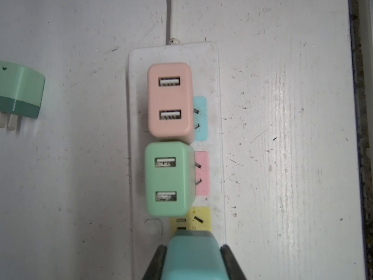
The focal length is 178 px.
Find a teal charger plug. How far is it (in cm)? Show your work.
Pixel: (194, 268)
Endpoints: (161, 272), (227, 272)
Apparent span = 227 - 161 = 66 px
Real span ≈ 2.5 cm
Depth = focal length · real span / apparent span = 178 · 2.5 / 66 = 6.7 cm
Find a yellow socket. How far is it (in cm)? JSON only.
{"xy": [200, 219], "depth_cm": 14.5}
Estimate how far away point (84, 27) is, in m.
0.19
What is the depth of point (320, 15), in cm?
16.7
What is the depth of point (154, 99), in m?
0.10
